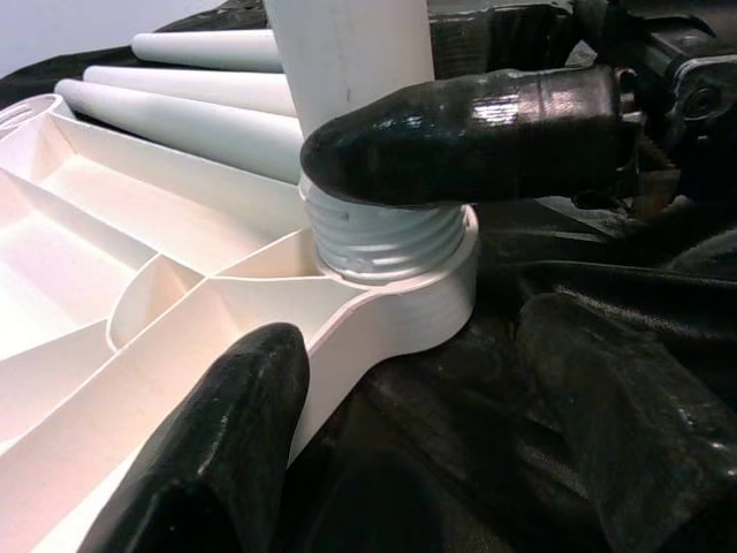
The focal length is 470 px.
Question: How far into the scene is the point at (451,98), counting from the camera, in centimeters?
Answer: 9.3cm

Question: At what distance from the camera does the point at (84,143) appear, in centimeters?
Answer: 29.0cm

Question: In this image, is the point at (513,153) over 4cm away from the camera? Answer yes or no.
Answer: yes

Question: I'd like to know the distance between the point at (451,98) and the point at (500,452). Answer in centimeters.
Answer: 8.9cm

